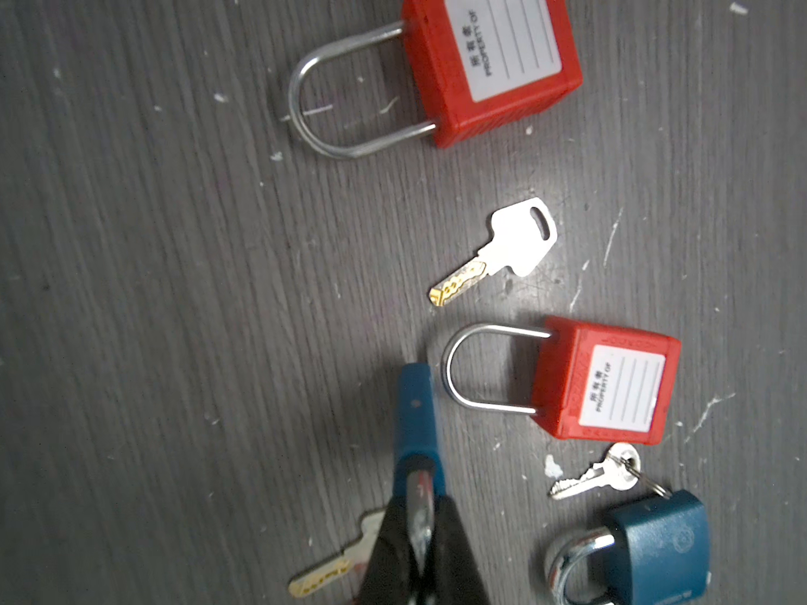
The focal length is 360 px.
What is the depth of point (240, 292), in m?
0.12
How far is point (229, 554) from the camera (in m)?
0.13
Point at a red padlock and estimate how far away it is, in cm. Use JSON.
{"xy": [606, 370], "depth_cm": 12.6}
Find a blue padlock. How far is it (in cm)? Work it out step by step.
Location: (653, 539)
Edges: (549, 587), (709, 538)
Apparent span = √((709 − 549)² + (587 − 538)²) = 167 px
Physical span ≈ 7.0 cm
Distance = focal length × physical span ÷ apparent span = 360 × 7.0 ÷ 167 = 15.1 cm
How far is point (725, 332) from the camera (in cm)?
16.2
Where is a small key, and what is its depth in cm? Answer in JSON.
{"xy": [519, 245], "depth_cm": 13.4}
